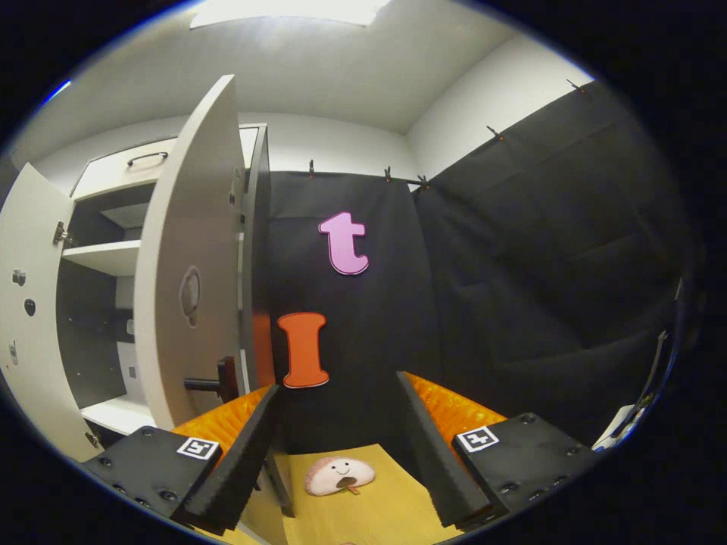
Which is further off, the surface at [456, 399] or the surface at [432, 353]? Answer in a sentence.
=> Comparing the surface at [456, 399] with the surface at [432, 353], the object at greater depth is the surface at [432, 353].
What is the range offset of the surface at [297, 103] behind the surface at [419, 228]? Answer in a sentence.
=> Measured from the camera, the surface at [297, 103] sits behind the surface at [419, 228] by 40.8 centimeters.
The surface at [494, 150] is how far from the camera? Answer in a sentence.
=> Looking through the camera, the surface at [494, 150] is about 77.5 centimeters away.
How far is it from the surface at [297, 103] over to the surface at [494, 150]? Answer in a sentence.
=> The surface at [297, 103] and the surface at [494, 150] are 161.9 centimeters apart.
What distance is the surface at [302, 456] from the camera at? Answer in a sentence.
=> The picture puts the surface at [302, 456] at a depth of 67.7 centimeters.
